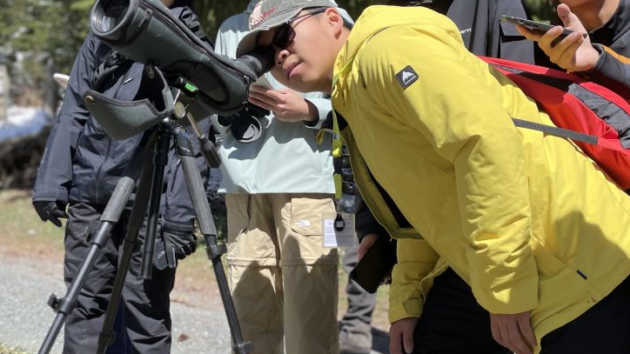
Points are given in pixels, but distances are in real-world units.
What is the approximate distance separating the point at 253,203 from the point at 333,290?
1.58ft

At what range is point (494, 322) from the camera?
2.18 metres

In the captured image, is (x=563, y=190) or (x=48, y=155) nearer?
(x=563, y=190)

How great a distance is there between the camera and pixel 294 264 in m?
3.57

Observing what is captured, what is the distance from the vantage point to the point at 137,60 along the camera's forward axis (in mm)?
2703

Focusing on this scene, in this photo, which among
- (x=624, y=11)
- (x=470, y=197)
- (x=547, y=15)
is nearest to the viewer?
(x=470, y=197)

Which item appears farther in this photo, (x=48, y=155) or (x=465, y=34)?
(x=48, y=155)

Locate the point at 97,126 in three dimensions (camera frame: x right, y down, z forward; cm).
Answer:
(-90, -21, 373)

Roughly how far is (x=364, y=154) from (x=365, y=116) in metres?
0.13

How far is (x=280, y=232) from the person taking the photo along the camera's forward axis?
3.62m

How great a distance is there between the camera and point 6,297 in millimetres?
6552

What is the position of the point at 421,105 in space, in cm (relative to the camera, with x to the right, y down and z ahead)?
(24, -16, 201)

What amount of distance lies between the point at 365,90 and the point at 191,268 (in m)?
6.29

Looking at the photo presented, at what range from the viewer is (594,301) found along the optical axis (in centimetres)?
213

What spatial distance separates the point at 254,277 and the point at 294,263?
0.73ft

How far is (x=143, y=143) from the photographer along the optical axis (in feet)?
9.72

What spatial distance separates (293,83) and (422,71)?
0.60 metres

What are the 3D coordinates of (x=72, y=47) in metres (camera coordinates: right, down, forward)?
(-3.20, -1.71, 11.96)

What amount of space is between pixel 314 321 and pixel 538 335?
4.98ft

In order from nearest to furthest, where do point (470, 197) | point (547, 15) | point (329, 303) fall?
point (470, 197)
point (329, 303)
point (547, 15)

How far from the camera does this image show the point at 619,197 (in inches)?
86.7

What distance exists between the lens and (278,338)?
12.3ft
